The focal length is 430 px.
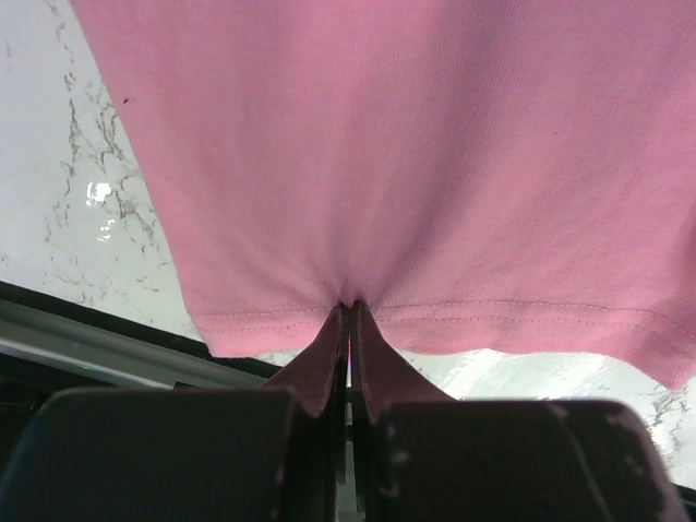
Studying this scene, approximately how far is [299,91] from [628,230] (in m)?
0.10

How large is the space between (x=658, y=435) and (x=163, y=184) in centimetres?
21.7

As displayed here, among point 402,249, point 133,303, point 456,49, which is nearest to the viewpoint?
point 456,49

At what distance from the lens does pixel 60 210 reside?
13.8cm

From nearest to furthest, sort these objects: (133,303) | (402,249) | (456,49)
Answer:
(456,49)
(402,249)
(133,303)

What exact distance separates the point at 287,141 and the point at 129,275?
8.3 cm

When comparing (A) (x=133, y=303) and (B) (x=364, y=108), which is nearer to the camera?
(B) (x=364, y=108)

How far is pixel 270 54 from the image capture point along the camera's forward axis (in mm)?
101

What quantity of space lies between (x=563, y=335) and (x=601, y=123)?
0.07 metres

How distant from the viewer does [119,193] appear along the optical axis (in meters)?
0.13

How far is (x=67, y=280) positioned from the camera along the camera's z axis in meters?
0.16

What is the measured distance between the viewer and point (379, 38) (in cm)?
9.7

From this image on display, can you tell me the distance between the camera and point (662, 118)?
102 millimetres

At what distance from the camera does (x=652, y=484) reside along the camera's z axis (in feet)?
0.10

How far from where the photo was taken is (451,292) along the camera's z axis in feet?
0.46

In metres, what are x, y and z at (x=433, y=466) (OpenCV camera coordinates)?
(0.006, 0.015, 0.030)

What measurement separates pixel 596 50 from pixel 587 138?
2.1 cm

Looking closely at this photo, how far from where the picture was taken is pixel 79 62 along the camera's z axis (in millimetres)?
107

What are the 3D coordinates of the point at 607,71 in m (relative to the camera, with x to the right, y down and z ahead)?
(0.060, -0.044, 0.097)

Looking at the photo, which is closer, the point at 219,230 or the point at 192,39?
the point at 192,39

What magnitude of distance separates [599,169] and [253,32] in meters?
0.09

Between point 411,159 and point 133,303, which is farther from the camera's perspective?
point 133,303

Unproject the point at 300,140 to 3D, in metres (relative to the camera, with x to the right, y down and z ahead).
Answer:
(-0.013, -0.032, 0.114)
